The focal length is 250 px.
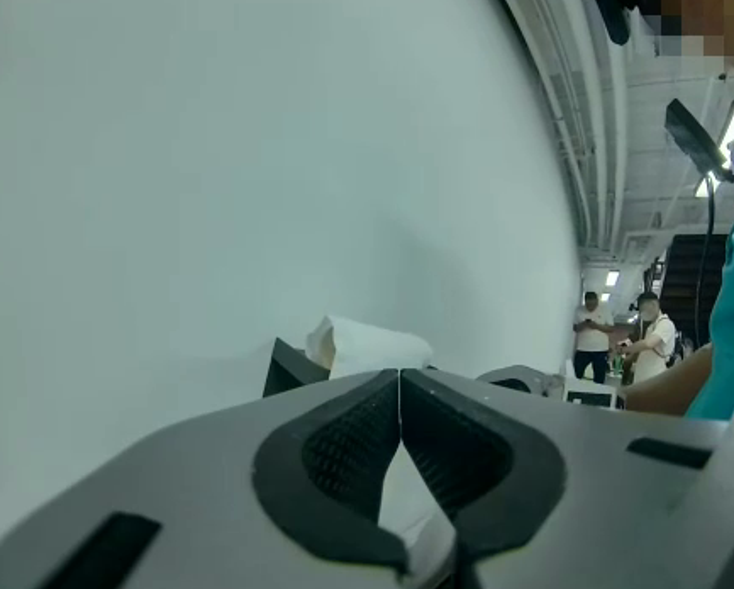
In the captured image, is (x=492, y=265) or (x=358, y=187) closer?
(x=358, y=187)

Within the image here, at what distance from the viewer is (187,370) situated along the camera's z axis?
203 millimetres

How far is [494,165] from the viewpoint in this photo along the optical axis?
1.957 ft

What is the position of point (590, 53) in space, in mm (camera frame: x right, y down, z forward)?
(1074, -1124, 608)

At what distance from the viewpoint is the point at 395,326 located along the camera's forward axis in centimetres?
38.1

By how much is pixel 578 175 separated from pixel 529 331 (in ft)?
4.969

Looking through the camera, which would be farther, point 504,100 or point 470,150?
point 504,100

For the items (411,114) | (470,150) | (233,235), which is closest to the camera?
(233,235)

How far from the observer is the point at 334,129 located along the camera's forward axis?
0.868 feet

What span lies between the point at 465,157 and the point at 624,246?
12.780 feet

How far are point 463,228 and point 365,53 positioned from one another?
0.376 m

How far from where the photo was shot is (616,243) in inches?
96.46

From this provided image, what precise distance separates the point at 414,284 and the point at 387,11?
0.479 metres

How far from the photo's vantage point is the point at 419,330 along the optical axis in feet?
1.391

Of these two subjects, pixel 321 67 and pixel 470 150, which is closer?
pixel 321 67

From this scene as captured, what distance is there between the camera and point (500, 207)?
2.110ft

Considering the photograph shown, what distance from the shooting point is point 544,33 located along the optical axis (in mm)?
674

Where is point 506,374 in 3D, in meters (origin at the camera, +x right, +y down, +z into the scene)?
(0.197, 0.122, 0.340)

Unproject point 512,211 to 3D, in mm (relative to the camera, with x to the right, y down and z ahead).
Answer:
(479, -262, 725)

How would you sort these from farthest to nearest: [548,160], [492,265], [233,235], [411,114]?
[548,160] > [492,265] > [411,114] > [233,235]

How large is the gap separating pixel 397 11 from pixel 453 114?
239mm

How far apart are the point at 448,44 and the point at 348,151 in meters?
0.461

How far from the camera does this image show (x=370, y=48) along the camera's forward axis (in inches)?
10.67
